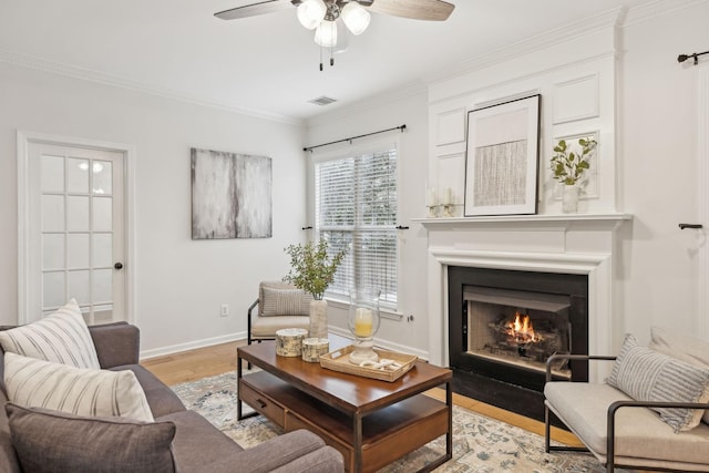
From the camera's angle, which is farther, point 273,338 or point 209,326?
point 209,326

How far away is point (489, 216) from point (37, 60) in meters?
3.96

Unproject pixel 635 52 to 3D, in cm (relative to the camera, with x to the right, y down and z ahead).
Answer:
(187, -122, 279)

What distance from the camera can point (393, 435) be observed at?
202 centimetres

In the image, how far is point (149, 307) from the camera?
418 cm

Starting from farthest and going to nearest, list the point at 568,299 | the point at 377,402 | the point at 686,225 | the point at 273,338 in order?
the point at 273,338, the point at 568,299, the point at 686,225, the point at 377,402

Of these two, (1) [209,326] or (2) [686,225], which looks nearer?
(2) [686,225]

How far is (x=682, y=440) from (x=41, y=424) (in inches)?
88.5

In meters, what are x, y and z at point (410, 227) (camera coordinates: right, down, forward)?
(0.56, -0.09, 4.22)

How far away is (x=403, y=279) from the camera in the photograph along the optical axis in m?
4.26

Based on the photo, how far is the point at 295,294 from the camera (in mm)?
4148

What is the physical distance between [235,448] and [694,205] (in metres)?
2.87

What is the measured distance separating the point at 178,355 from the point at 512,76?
4.02m

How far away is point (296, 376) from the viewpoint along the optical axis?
2.28 meters

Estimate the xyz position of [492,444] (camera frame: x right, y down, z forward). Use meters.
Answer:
(0.81, 1.22, 2.47)

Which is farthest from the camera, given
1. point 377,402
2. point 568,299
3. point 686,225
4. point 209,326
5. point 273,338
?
point 209,326

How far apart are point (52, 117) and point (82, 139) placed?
10.5 inches

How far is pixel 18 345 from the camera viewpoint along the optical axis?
1755mm

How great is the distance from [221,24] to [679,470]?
3529 millimetres

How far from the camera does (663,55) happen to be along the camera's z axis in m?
2.69

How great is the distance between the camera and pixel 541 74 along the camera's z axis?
10.4 feet

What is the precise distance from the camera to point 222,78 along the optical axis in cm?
393

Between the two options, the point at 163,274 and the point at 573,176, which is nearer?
the point at 573,176
